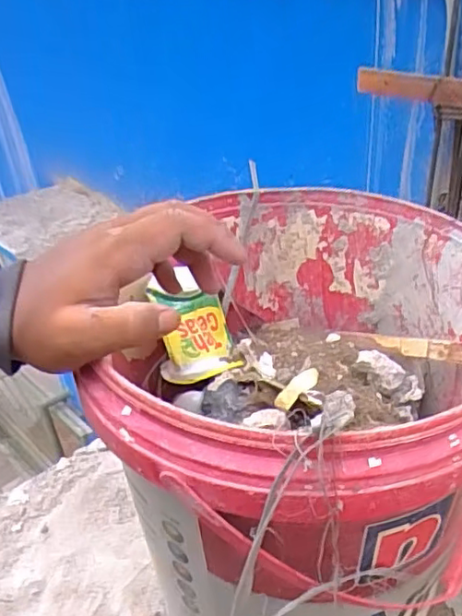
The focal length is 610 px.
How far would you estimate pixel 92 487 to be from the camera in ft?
2.437

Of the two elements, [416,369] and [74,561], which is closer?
[416,369]

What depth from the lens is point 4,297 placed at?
36.9 centimetres

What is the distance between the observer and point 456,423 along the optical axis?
0.302 metres

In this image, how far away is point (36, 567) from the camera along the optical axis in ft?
2.138

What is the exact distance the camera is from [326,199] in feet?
1.776

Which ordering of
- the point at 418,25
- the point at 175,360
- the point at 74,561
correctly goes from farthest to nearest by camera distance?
the point at 418,25
the point at 74,561
the point at 175,360

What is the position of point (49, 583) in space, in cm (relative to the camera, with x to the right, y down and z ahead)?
(-19.3, 29.2, 63.5)

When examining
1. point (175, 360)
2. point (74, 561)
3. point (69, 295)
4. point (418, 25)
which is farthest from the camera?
point (418, 25)

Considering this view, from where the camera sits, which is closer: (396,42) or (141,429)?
(141,429)

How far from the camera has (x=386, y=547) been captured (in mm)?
353

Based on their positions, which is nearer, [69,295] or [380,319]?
[69,295]

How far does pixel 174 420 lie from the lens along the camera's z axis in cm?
31.7

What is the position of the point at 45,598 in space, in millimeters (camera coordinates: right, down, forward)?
(-194, 303, 623)

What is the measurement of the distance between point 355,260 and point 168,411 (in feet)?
0.982

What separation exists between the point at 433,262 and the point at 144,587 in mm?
440

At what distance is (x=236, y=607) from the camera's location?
12.23 inches

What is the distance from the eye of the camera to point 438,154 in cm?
108.2

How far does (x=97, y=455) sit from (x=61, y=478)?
0.176ft

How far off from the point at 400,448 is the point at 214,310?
256 millimetres

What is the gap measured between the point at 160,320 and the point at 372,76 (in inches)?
29.77

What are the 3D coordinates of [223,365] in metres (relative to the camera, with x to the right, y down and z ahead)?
(-0.005, 0.048, 0.494)

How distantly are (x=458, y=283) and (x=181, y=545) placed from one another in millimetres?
297
